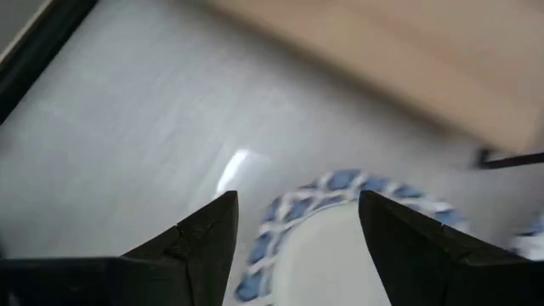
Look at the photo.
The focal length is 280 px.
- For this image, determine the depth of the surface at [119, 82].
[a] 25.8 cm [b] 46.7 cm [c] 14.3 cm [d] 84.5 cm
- a
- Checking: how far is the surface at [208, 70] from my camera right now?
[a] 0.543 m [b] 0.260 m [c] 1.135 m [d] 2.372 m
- b
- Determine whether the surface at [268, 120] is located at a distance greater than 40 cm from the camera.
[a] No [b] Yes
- a
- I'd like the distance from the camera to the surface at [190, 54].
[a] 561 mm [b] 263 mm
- b
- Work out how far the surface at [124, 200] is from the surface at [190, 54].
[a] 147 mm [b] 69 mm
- a
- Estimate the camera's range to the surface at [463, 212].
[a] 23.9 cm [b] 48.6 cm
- a
